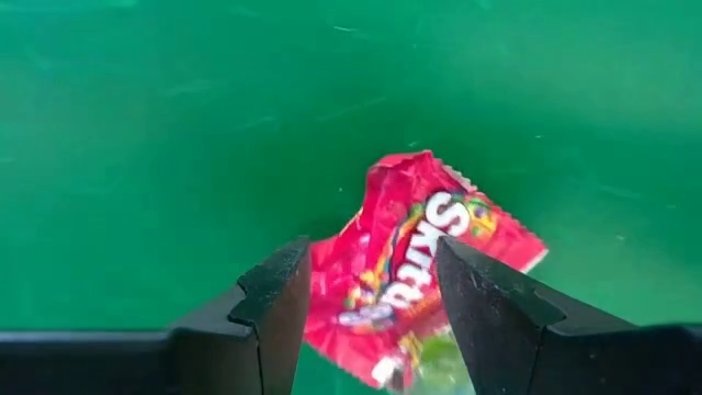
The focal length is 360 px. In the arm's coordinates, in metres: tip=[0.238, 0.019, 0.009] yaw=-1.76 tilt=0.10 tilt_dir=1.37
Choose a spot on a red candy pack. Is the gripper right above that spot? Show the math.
Red candy pack: pixel (376, 307)
Where the gripper would land: (382, 254)
Error right in the image ~ -0.001 m
Error up in the image ~ -0.022 m
Image right, in the arm's axes = (cos(yaw), sin(yaw)) = (cos(-1.76), sin(-1.76)) = (-0.188, -0.982)
Image up, in the arm's axes = (-sin(yaw), cos(yaw)) = (0.982, -0.188)
Move = error right * image right + error up * image up = -0.001 * (-0.188, -0.982) + (-0.022) * (0.982, -0.188) = (-0.021, 0.005) m
Goal = tip + move = (0.238, 0.019) + (-0.021, 0.005) = (0.217, 0.024) m
Length of the move = sqrt((-0.021)**2 + 0.005**2) = 0.022 m
Lined up (within 0.02 m)? 0.022 >= 0.02, so no
